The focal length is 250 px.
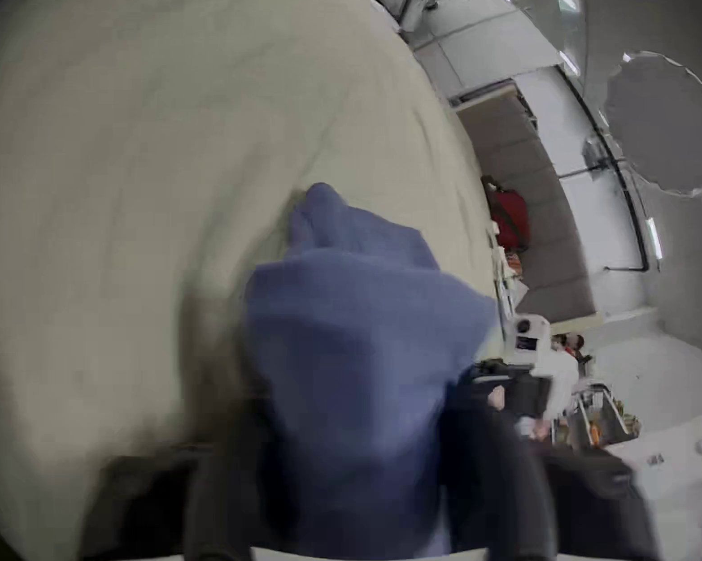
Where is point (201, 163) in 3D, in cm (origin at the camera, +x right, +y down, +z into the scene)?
(-5.5, -4.2, 7.7)

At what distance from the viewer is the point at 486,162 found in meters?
0.974

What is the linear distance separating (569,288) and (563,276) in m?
0.054

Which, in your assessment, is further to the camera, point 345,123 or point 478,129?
point 478,129

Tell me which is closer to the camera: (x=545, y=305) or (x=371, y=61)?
(x=371, y=61)

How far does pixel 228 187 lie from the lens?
8.5cm

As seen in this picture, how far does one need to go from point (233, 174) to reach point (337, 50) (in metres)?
0.213

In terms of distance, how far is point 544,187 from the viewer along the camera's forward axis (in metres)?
0.813

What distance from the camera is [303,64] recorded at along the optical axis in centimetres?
13.6

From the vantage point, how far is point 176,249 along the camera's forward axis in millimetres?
68

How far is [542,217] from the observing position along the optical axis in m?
0.825

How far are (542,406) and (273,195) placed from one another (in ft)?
0.805

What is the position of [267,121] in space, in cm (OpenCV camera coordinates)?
(-4.2, -7.6, 10.4)

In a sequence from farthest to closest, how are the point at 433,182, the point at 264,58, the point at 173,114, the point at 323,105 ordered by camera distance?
the point at 433,182, the point at 323,105, the point at 264,58, the point at 173,114

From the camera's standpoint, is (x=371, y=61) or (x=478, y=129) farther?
(x=478, y=129)

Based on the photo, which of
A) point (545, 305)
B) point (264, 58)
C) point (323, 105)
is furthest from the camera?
point (545, 305)

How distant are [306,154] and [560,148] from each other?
227.62 inches

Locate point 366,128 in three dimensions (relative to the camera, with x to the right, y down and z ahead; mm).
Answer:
(11, -124, 185)

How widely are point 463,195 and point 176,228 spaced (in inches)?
20.43

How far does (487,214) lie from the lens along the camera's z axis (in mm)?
806

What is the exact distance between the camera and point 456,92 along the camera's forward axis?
2089mm

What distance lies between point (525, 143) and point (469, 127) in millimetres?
298

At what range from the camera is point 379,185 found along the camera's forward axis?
0.586 feet
